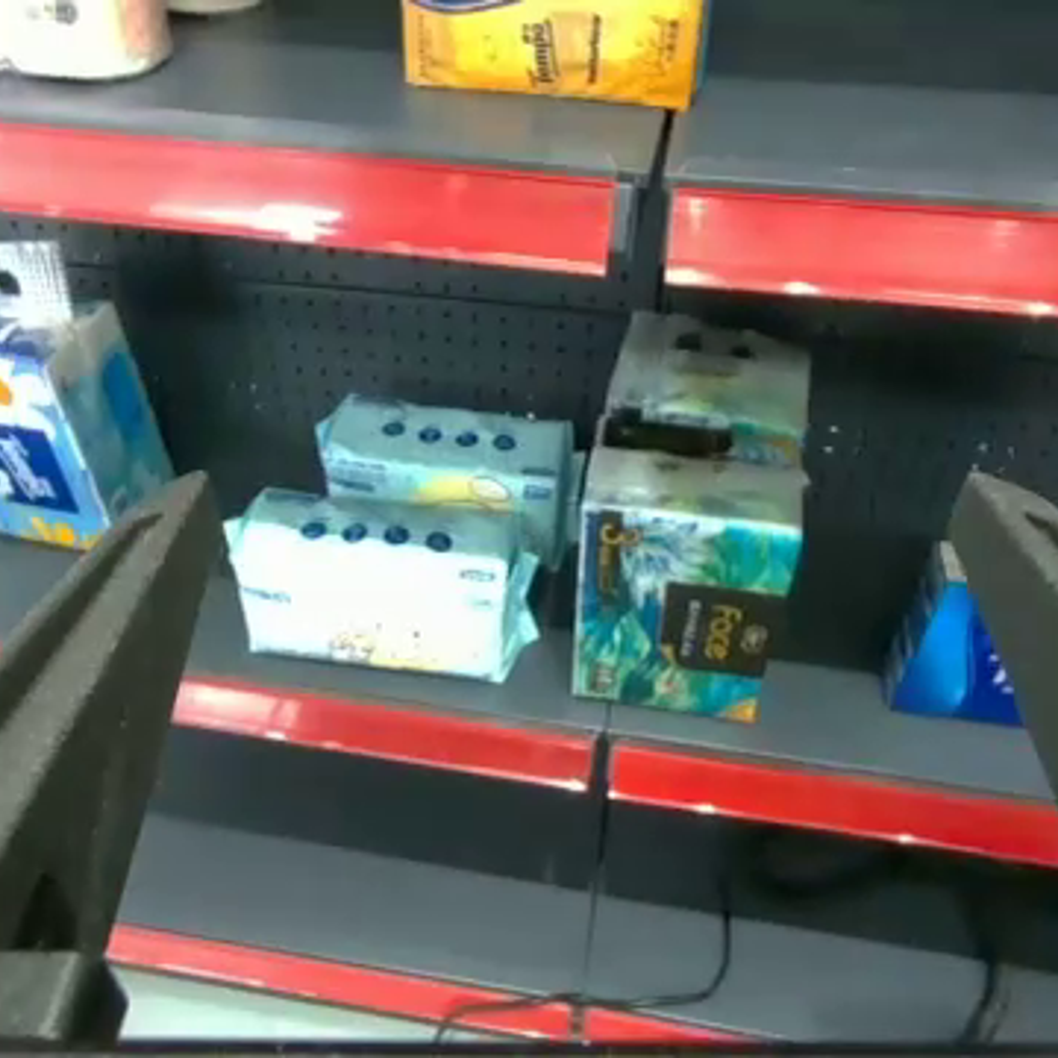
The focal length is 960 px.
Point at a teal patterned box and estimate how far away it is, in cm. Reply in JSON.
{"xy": [686, 518], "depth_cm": 58.0}
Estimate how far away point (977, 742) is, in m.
0.687
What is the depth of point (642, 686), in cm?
68.9
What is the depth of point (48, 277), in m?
0.730
